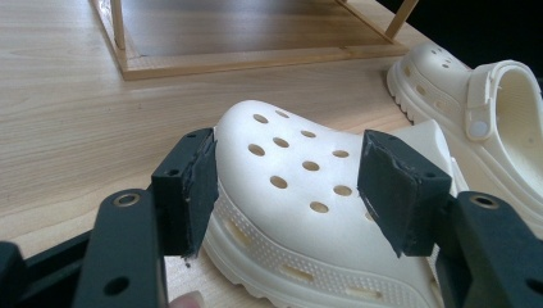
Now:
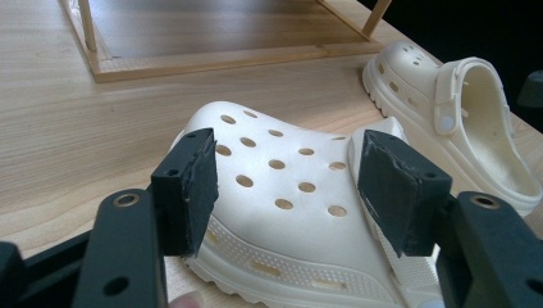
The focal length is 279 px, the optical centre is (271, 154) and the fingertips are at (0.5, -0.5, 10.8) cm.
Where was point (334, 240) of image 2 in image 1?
[370, 246]
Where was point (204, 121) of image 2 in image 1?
[236, 119]
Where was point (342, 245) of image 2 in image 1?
[378, 252]
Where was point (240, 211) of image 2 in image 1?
[273, 212]
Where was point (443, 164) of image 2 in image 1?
[474, 170]
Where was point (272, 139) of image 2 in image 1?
[305, 140]
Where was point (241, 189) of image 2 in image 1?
[275, 190]
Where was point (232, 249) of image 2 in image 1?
[264, 252]
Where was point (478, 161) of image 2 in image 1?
[514, 168]
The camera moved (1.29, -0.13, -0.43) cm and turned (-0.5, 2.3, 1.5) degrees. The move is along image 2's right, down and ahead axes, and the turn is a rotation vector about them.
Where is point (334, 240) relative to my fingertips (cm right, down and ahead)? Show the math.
Match in image 1: (370, 246)
Lens distortion: small
Corrected for the turn = (370, 246) rotated by (0.5, -2.3, -1.5) degrees = (360, 240)
Disparity in x = 360 - 334 = 26 px
Pixels from centre = 360 - 271 = 89 px
Depth = (focal length * move right - pixels from centre * move ahead) / disparity = (279 * 1.29 - 89 * (-0.43)) / 26 = (359.91 - (-38.27)) / 26 = 398.18 / 26 = 15.3 cm
Right of the camera = (x - centre x) * depth / focal length = (334 - 271) * 15.3 / 279 = 3.5 cm
Down from the camera = (y - centre y) * depth / focal length = (240 - 154) * 15.3 / 279 = 4.7 cm
From the fingertips = (right, down, depth) - fingertips = (3.5, 4.7, 15.3) - (0.5, -0.5, 10.8) = (3.0, 5.2, 4.5) cm
Would closing now pinch that exact spot? no
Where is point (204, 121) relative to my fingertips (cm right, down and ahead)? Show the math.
Match in image 1: (236, 119)
Lens distortion: small
Corrected for the turn = (236, 119) rotated by (0.5, -2.3, -1.5) degrees = (224, 117)
Disparity in x = 224 - 204 = 20 px
Pixels from centre = 224 - 271 = -47 px
Depth = (focal length * move right - pixels from centre * move ahead) / disparity = (279 * 1.29 - (-47) * (-0.43)) / 20 = (359.91 - 20.21) / 20 = 339.7 / 20 = 17.0 cm
Right of the camera = (x - centre x) * depth / focal length = (204 - 271) * 17.0 / 279 = -4.1 cm
Down from the camera = (y - centre y) * depth / focal length = (121 - 154) * 17.0 / 279 = -2.0 cm
From the fingertips = (right, down, depth) - fingertips = (-4.1, -2.0, 17.0) - (0.5, -0.5, 10.8) = (-4.6, -1.5, 6.2) cm
Would closing now pinch that exact spot? no
